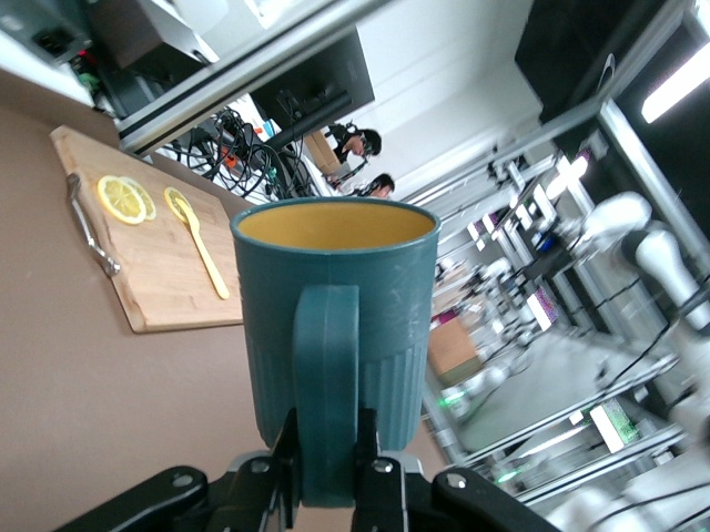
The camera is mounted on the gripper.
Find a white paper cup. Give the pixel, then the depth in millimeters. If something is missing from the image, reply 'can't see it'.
can't see it
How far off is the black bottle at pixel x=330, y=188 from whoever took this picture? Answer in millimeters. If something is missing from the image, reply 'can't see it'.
can't see it
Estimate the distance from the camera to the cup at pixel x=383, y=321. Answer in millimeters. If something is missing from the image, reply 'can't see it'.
139 millimetres
